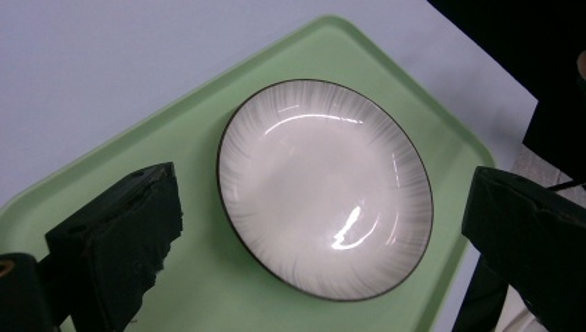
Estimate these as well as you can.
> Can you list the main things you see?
I see a whitish dish with a dark rim, a light green tray, a pale surface and my two dark gripper fingers.
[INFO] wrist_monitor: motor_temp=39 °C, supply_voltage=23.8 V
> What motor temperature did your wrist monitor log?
The wrist monitor logged a motor temperature of 39 °C.
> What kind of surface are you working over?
I am working over a light green tray lying on a pale, whitish surface.
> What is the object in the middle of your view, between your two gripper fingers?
A shallow whitish plate or bowl
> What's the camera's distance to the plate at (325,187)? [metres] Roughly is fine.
0.25
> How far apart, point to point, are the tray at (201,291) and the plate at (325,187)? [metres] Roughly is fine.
0.12
